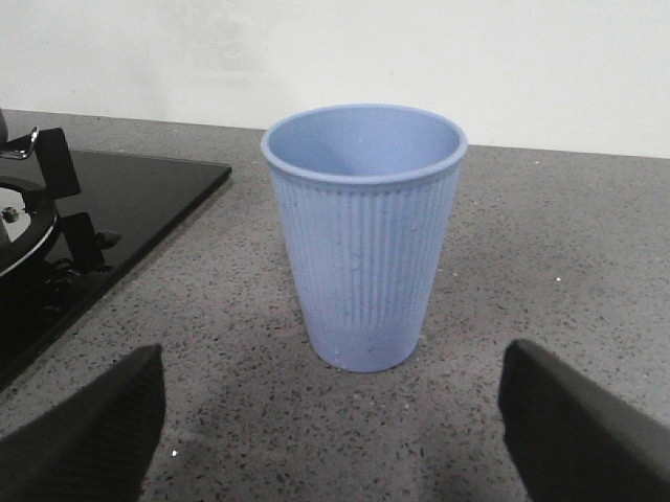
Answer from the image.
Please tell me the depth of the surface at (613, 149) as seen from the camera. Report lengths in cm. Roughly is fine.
Looks like 44 cm.
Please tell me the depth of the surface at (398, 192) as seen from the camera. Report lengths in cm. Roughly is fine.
Looks like 17 cm.
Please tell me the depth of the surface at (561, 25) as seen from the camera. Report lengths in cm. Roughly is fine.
Looks like 40 cm.
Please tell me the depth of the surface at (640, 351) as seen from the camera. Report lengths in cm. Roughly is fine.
Looks like 25 cm.
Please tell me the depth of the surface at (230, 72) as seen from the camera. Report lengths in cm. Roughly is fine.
Looks like 50 cm.
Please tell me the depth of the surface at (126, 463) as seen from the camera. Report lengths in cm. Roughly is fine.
Looks like 9 cm.
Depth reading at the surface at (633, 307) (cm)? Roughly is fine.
Roughly 28 cm.
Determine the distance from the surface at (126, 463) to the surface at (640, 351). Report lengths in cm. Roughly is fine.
About 24 cm, straight-line.
